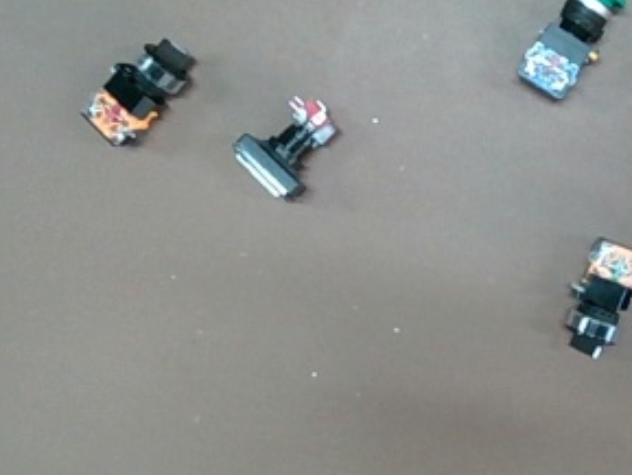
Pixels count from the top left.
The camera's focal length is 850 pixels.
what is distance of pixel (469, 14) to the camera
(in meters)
Roughly 0.565 meters.
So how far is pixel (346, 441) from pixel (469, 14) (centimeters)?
Roughly 31.1 centimeters.
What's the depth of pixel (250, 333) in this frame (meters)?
Roughly 0.618 meters.
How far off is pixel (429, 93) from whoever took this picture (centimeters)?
Roughly 57.5 centimeters.
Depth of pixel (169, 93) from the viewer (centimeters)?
Roughly 60.1 centimeters.
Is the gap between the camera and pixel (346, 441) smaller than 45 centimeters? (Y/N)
N.
